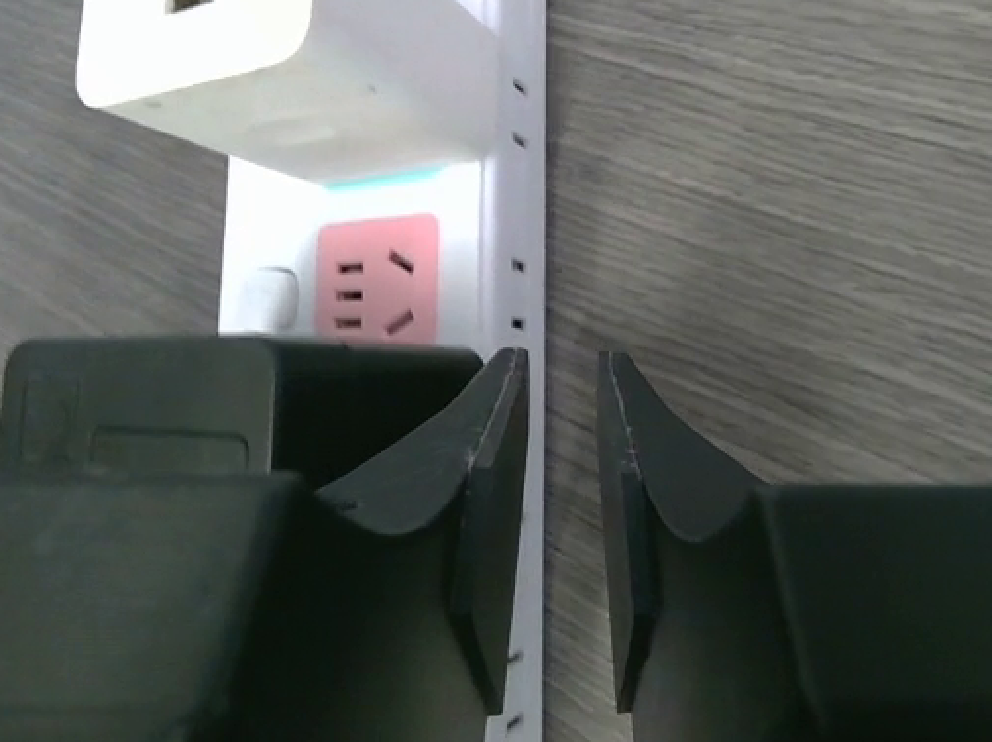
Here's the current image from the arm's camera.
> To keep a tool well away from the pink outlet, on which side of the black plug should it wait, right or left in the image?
Left
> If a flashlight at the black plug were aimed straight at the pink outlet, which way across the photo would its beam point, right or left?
Right
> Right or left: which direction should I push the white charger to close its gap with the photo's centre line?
Right
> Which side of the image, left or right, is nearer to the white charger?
Left
